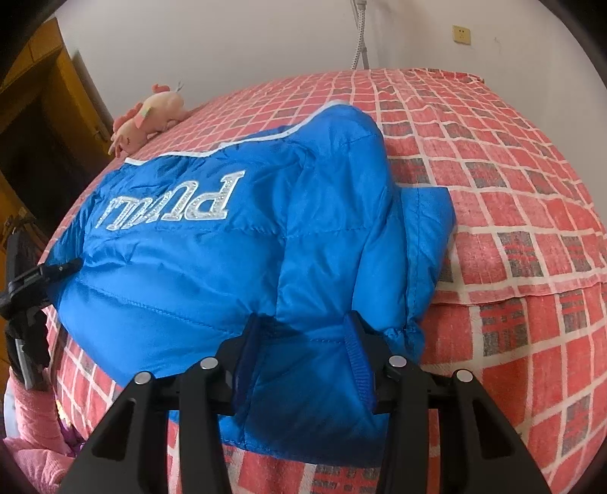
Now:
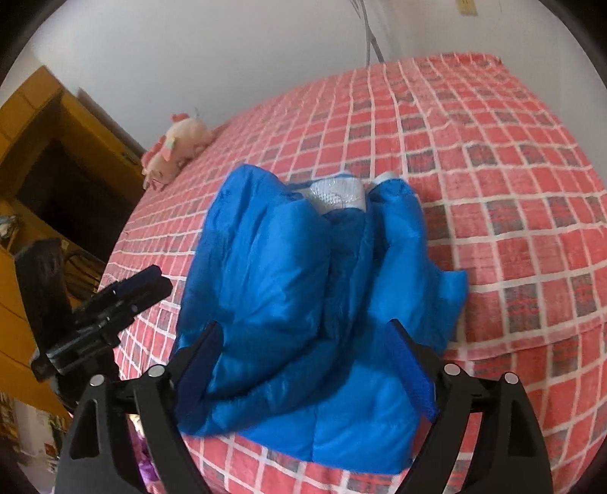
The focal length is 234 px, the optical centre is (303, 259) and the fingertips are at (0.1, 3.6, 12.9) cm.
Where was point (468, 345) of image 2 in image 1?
[467, 286]
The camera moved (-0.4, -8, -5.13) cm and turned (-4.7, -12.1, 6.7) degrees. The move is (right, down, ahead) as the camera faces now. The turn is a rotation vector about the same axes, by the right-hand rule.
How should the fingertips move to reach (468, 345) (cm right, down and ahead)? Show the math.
In image 1: (467, 286)
Lens distortion: too large to triangulate
Estimated depth ≈ 15.5 cm
Right of the camera ≈ 14.2 cm
Down from the camera ≈ 7.4 cm
From the fingertips = (right, down, depth) − fingertips = (14.2, 7.4, 15.5) − (0.1, 3.6, 12.9) = (14.1, 3.8, 2.6) cm
Would closing now pinch that exact spot? no
